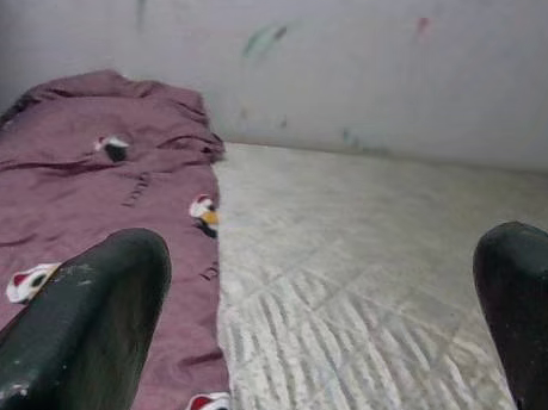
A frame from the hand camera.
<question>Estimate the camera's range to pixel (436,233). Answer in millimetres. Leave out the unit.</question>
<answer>1051</answer>
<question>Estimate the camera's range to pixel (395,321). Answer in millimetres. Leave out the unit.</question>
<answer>752</answer>
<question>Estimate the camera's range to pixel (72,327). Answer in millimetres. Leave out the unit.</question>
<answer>64</answer>
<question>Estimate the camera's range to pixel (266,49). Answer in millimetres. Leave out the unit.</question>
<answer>1280</answer>
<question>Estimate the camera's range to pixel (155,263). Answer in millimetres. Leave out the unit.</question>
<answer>98</answer>
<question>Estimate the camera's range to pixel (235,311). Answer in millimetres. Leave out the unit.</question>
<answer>719</answer>
